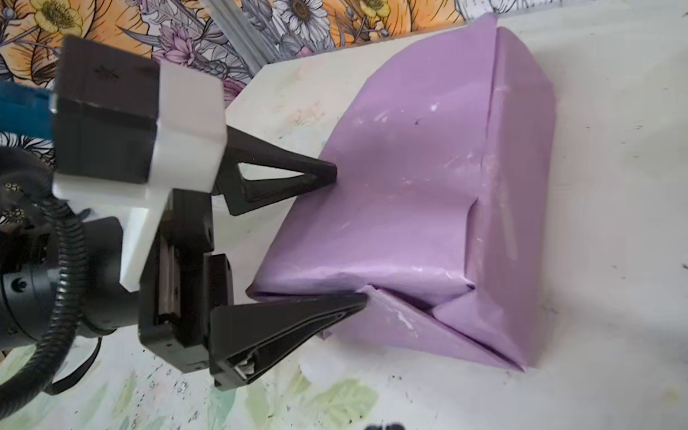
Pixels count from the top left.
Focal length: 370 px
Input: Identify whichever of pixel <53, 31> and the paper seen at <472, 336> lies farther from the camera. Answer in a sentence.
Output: My answer is pixel <53, 31>.
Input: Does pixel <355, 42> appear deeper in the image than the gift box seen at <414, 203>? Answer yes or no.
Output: Yes
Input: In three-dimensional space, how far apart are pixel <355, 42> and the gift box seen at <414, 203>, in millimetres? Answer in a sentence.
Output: That's roughly 544 millimeters.
